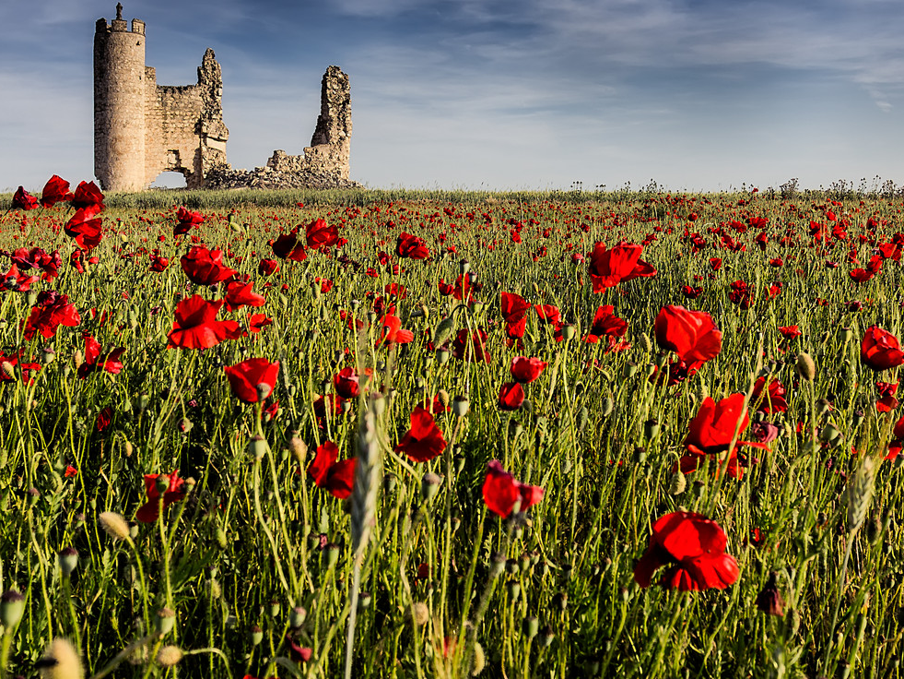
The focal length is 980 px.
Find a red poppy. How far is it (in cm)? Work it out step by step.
Position in the image: (687, 555)
Endpoints: (647, 549), (738, 565)
Size in the image = sqrt((738 - 647)**2 + (565 - 549)**2) = 92 px
True size ~ 6.5 cm
Depth = focal length * true size / size in the image = 980 * 6.5 / 92 = 69.2 cm
